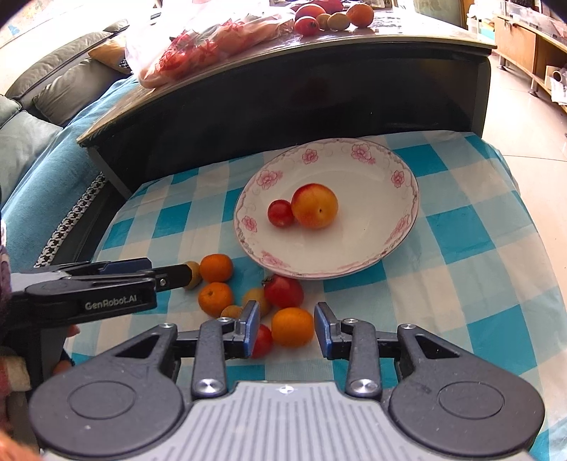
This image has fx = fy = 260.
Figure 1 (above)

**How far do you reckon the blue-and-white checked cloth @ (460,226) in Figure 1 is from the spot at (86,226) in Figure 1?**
approximately 23.5 in

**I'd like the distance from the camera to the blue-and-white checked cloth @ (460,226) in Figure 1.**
approximately 8.3 in

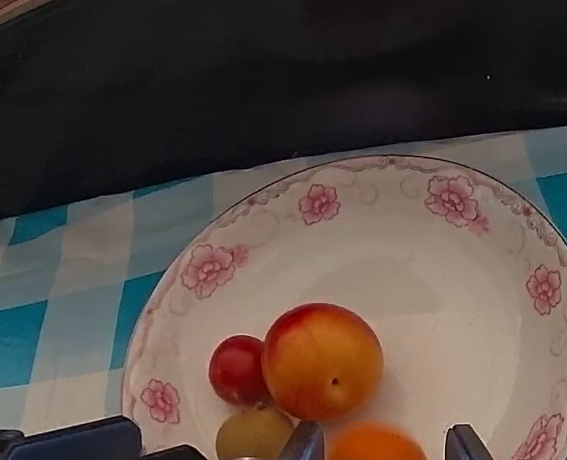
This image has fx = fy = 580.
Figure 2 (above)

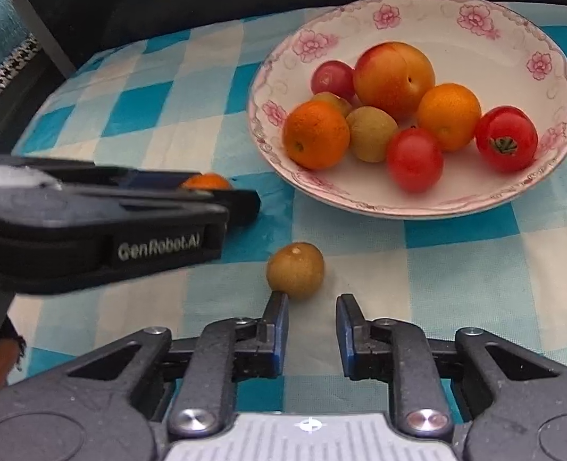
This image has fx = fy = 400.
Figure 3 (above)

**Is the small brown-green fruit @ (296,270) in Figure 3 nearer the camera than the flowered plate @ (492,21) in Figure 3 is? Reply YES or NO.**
YES

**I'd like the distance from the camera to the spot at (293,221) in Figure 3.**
approximately 8.1 in

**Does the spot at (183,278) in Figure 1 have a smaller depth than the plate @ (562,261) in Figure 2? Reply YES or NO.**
NO

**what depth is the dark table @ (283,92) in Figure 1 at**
approximately 11.1 in

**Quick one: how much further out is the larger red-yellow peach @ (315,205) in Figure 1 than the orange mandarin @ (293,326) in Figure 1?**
approximately 1.7 in

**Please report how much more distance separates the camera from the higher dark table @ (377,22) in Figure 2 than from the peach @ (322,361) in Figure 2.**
approximately 2.0 in

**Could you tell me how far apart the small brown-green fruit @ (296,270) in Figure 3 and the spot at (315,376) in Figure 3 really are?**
approximately 1.9 in

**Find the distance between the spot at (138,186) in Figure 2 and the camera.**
approximately 14.0 in

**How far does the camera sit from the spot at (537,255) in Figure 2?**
approximately 7.9 in

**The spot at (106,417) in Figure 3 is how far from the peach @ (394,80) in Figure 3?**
approximately 7.2 in

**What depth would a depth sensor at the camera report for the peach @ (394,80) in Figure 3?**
approximately 7.1 in

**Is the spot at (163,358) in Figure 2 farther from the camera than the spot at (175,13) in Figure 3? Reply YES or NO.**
NO

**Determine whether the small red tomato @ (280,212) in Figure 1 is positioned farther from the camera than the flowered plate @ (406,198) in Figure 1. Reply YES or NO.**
YES

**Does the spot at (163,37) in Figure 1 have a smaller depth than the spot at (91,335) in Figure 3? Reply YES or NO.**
NO

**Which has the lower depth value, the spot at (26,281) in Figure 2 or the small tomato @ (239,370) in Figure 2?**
the small tomato @ (239,370) in Figure 2

